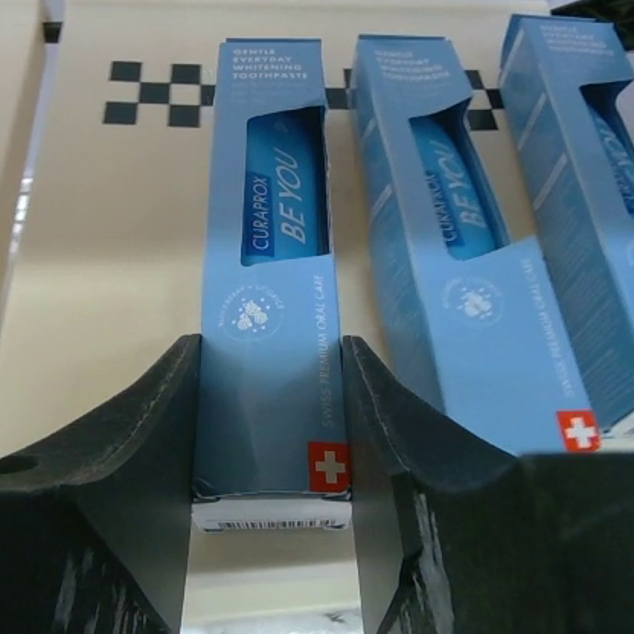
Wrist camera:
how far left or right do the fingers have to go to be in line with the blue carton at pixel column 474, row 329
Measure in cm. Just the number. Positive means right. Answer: +5.2
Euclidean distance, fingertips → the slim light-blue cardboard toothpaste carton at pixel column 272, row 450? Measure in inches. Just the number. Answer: 1.2
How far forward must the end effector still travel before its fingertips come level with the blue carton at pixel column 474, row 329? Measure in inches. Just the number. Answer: 0.3
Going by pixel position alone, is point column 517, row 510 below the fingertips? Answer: yes
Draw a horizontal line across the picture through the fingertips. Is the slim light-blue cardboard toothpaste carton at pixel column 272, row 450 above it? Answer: no
